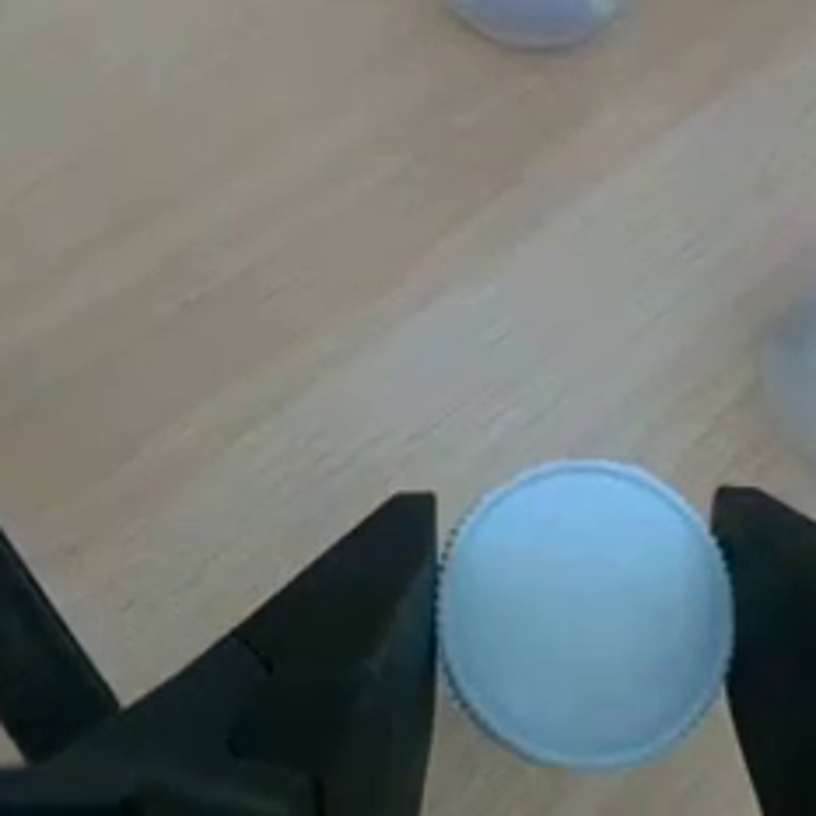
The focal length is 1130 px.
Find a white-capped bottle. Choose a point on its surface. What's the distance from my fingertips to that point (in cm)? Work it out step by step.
Where the fingertips would meet: pixel (568, 531), depth ≈ 10.9 cm
White-capped bottle: pixel (583, 618), depth ≈ 8.8 cm
Forward = object depth - fingertip depth = 8.8 - 10.9 = -2.1 cm
Right of the fingertips ≈ -0.1 cm
Down from the fingertips ≈ 0.3 cm
Distance = √(forward² + right² + down²) = √((-2.1)² + (-0.1)² + 0.3²) = 2.1 cm
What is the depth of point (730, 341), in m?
0.170
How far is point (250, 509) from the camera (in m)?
0.158
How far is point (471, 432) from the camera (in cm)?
16.3
